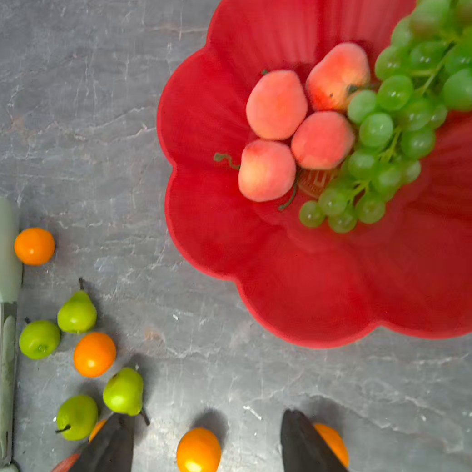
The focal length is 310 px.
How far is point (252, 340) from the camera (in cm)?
24.2
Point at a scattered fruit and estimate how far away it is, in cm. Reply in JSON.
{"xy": [197, 454], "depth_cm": 21.7}
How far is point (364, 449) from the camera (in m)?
0.215
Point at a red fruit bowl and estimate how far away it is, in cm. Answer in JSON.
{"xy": [424, 274], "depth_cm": 19.5}
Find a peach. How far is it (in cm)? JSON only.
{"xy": [276, 109], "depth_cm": 20.6}
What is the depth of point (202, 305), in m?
0.255
